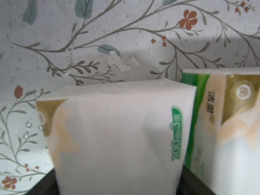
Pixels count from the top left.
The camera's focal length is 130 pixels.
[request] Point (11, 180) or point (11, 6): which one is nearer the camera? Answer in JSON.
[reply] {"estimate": "point (11, 6)"}
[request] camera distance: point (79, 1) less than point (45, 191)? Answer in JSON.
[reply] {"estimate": false}
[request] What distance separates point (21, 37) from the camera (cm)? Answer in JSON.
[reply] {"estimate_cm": 10.1}
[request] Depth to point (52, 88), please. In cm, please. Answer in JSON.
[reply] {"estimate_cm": 11.2}
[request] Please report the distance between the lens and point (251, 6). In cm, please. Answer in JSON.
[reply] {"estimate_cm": 11.3}
